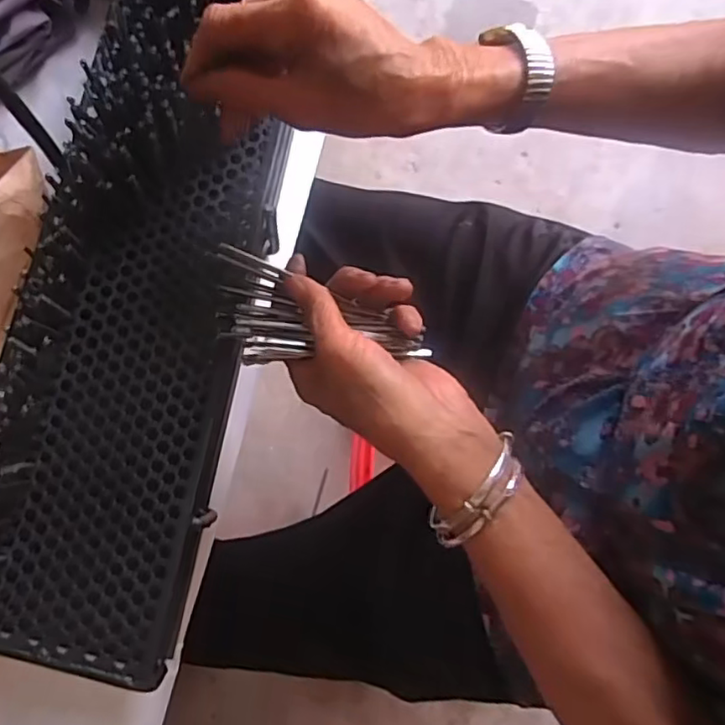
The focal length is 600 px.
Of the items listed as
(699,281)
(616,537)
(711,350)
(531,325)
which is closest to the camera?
(711,350)

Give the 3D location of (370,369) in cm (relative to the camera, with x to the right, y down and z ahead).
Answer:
(0.1, 0.3, 31.6)

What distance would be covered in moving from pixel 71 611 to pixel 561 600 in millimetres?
270

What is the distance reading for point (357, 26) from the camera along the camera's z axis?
0.919 feet

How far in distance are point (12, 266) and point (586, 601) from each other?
1.416 feet

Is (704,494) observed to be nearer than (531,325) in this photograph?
Yes

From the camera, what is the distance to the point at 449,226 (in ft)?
1.878

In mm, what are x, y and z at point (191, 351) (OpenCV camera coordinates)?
(-111, -8, 368)

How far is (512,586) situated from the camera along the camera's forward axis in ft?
1.054

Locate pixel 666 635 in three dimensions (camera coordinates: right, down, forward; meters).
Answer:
(0.150, 0.138, 0.343)

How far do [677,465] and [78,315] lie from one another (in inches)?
13.42

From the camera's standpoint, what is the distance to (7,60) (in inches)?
17.18

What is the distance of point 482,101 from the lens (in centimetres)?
32.5

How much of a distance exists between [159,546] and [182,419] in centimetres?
7.6

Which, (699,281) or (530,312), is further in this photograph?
(530,312)

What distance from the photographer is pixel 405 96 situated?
30.4 centimetres

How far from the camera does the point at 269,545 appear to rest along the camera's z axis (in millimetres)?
512

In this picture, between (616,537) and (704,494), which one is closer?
(704,494)

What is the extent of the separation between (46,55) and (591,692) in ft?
1.911

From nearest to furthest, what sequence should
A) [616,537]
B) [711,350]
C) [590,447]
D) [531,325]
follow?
[711,350], [616,537], [590,447], [531,325]

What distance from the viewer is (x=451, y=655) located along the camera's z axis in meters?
0.488

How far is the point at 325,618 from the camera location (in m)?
0.501

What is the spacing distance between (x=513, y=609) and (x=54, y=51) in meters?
0.536
